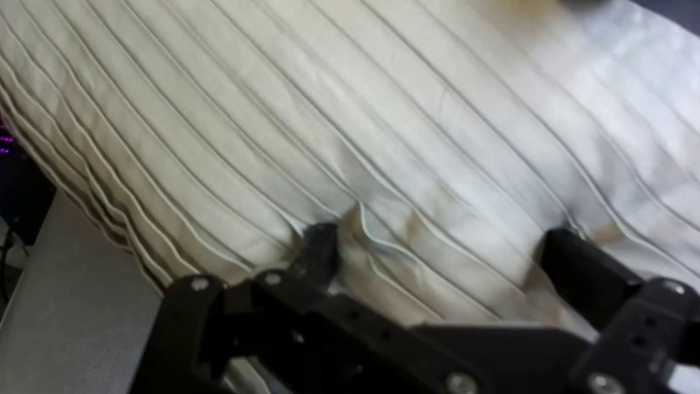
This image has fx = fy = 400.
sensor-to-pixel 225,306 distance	0.105 m
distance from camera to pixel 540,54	0.155 m
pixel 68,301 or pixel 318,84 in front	pixel 318,84
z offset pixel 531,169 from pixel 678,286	0.034 m
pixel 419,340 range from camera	0.079 m
